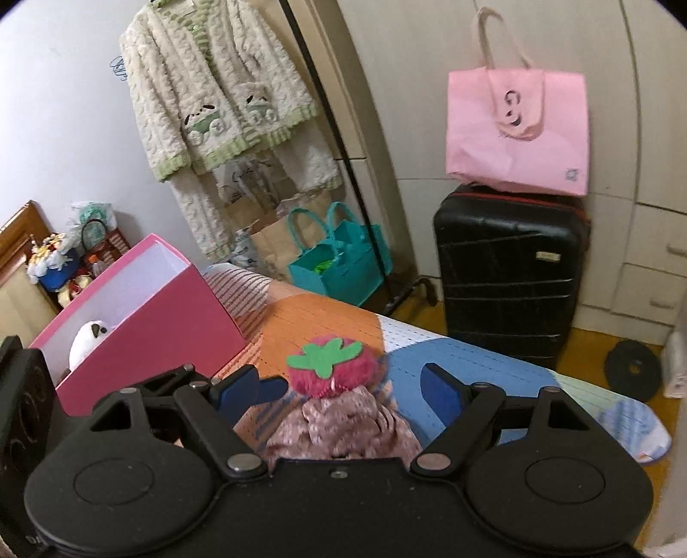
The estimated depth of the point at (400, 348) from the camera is 10.1 inches.
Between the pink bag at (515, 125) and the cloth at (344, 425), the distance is 24.7 inches.
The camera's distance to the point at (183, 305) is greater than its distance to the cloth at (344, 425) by 3.0 inches.
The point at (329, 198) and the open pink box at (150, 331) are 39.0 inches apart.
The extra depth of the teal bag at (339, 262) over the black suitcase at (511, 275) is 12.9 inches.
